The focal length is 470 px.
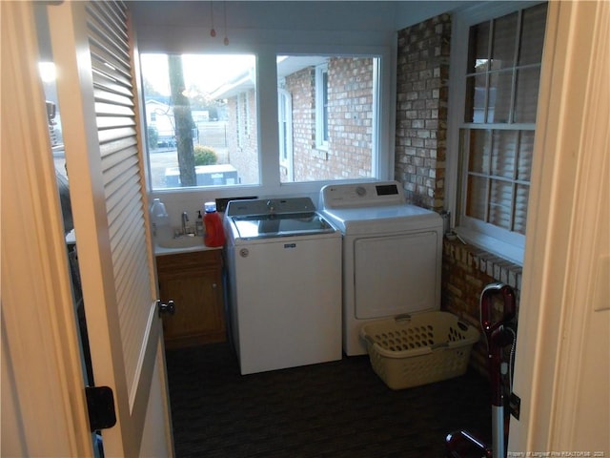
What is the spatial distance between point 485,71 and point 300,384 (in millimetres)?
2271

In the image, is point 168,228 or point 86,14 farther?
point 168,228

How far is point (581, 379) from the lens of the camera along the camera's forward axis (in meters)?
1.00

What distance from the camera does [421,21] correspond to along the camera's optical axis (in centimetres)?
326

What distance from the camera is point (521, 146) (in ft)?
9.00

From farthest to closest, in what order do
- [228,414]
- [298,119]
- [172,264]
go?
[298,119]
[172,264]
[228,414]

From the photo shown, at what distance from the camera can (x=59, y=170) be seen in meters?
1.31

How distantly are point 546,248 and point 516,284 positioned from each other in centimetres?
172

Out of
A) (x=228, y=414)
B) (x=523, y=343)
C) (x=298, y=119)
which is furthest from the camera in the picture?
(x=298, y=119)

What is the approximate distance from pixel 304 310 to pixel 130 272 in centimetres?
188

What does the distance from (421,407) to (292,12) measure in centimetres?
277

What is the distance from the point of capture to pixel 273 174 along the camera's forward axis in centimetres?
363

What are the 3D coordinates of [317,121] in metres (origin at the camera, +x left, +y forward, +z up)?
(-0.13, 4.59, 1.05)

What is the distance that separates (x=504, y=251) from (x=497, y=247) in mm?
78

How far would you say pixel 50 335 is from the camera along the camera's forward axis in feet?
2.51

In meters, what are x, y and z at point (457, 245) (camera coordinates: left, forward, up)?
(-1.00, 3.06, -0.11)

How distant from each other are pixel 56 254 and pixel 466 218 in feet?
9.67

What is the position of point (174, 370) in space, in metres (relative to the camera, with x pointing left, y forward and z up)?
(0.84, 3.05, -0.92)

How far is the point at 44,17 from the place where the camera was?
753mm

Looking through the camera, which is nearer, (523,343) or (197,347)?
(523,343)

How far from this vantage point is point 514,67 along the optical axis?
107 inches

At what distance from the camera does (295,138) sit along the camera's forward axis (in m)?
4.47
